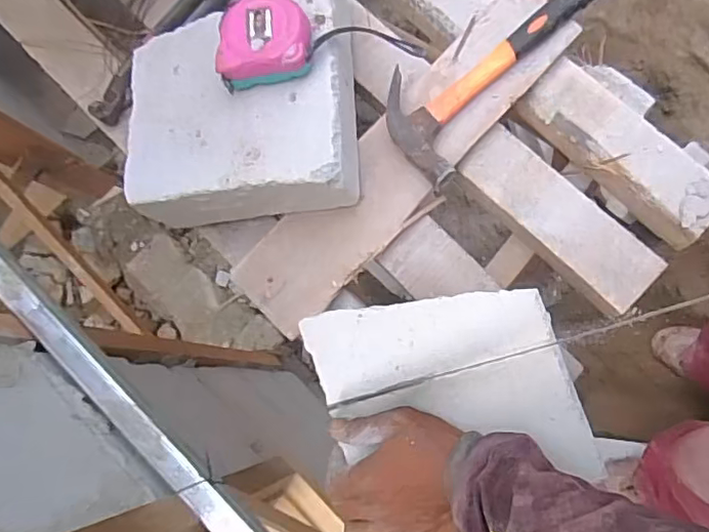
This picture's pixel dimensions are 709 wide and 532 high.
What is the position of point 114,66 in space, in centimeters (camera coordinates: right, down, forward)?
(-25.8, -21.9, 67.3)

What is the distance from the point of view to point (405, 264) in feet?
1.882

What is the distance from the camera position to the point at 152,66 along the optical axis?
59.2cm

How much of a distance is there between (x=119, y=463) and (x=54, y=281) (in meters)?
1.599

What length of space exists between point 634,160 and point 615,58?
1.560m

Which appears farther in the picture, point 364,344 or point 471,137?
point 471,137

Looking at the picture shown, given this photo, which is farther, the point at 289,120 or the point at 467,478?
the point at 289,120

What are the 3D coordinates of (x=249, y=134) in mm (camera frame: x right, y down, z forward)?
(-91, -117, 534)

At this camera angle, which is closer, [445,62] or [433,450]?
[433,450]

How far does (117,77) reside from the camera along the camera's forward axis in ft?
2.163

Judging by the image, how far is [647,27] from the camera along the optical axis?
1971 millimetres

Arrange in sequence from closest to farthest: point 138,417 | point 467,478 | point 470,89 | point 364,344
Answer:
1. point 467,478
2. point 364,344
3. point 470,89
4. point 138,417

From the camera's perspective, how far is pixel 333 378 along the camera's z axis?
1.630 feet

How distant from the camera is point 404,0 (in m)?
0.637

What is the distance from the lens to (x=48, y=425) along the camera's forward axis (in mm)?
658

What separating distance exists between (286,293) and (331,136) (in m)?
0.161

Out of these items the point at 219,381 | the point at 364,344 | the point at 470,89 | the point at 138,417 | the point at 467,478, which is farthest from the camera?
the point at 219,381

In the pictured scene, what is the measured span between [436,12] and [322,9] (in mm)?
141

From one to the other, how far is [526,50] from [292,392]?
107.0 cm

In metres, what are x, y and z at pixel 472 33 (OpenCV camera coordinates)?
(0.122, -0.239, 0.579)

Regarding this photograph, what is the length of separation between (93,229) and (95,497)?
1637 millimetres

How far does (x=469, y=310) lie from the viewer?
0.475 meters

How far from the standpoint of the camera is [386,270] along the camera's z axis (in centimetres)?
57.4
